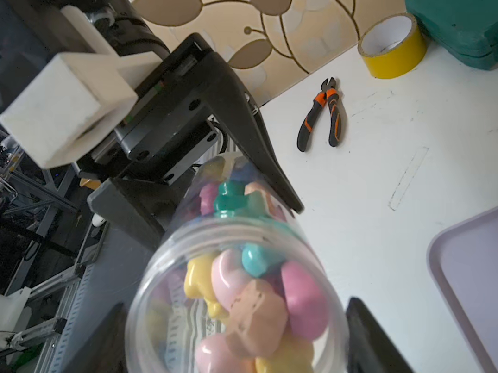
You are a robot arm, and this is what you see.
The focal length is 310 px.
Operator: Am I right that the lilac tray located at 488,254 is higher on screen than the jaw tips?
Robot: Yes.
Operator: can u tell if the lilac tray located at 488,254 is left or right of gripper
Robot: Easy: right.
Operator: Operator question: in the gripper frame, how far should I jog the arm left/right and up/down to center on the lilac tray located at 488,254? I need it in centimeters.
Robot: The gripper should go 24.2 cm right and 12.6 cm down.
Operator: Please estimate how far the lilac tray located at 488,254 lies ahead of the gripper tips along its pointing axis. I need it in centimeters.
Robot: That'd be 15.6 cm.
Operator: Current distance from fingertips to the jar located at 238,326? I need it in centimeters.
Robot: 0.3 cm in a straight line.
